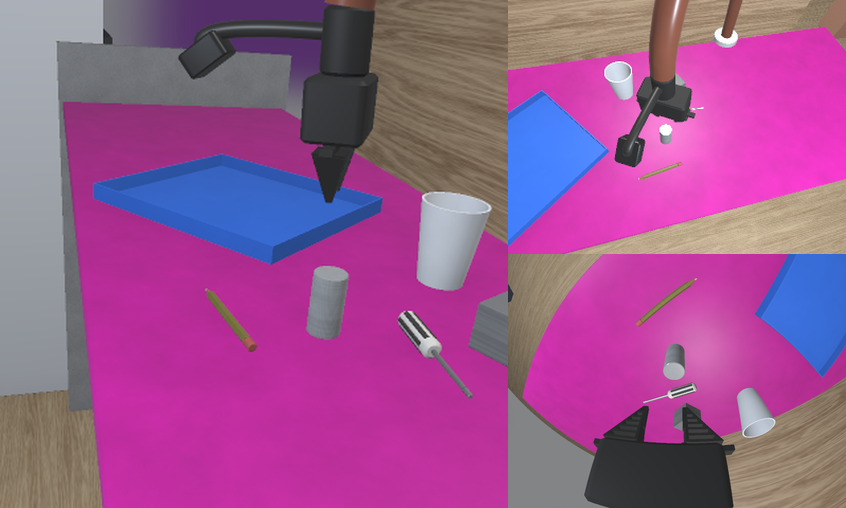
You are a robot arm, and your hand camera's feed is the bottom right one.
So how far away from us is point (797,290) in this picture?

approximately 15 cm

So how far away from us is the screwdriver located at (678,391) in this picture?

approximately 30 cm

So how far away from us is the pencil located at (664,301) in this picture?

approximately 19 cm

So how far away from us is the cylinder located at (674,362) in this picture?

approximately 20 cm

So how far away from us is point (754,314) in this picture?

approximately 20 cm

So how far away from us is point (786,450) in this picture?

approximately 39 cm

